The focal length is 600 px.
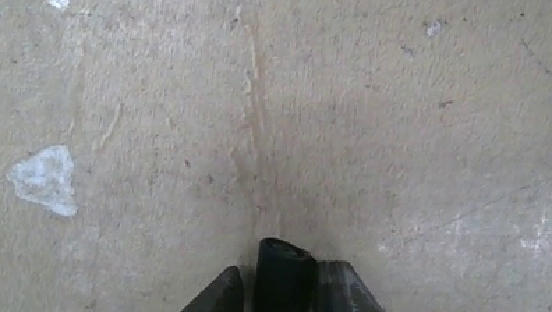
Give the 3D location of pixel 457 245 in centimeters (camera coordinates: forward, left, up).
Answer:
(14.7, -4.6, -2.3)

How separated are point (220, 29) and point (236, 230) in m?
0.05

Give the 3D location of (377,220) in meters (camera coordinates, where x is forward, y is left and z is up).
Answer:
(0.146, -0.025, -0.016)

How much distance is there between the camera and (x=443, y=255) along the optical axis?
147 millimetres

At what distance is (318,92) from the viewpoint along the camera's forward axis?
13.9 cm

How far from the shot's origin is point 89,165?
146mm

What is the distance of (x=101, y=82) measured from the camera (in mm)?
141

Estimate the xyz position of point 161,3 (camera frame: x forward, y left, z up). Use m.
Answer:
(0.136, 0.025, 0.034)

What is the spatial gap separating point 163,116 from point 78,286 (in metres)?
0.05

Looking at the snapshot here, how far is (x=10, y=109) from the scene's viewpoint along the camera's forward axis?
5.65 inches

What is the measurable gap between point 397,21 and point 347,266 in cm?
5.8

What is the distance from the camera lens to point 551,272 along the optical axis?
147mm

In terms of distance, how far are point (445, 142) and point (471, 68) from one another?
1.8 cm

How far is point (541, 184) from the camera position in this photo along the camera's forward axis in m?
0.14

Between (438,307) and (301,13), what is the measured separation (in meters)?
0.08

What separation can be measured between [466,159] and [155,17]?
79 millimetres

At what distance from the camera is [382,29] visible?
0.445ft

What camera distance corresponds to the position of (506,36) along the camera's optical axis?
135 millimetres
